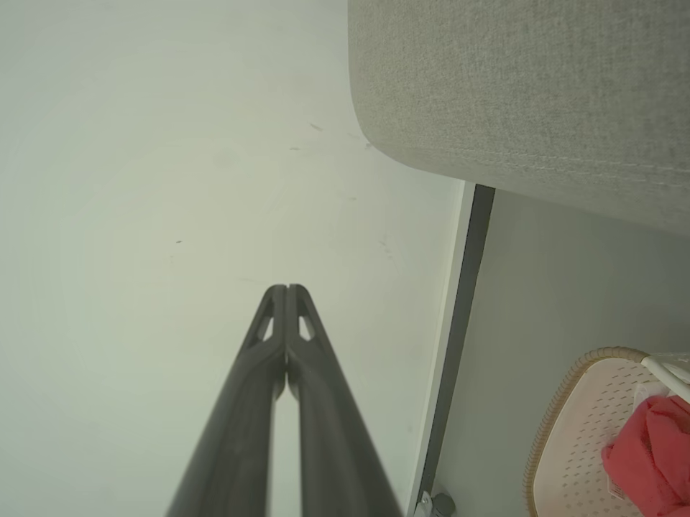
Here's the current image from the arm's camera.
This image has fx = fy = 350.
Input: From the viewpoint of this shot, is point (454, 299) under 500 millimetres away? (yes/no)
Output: no
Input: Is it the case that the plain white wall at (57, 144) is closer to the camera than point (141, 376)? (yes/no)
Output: yes
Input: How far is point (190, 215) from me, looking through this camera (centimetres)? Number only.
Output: 58.6
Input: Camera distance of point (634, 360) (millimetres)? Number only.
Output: 335
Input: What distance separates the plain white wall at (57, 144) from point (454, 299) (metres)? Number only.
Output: 0.753
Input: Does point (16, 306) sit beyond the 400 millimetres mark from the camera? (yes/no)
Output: yes
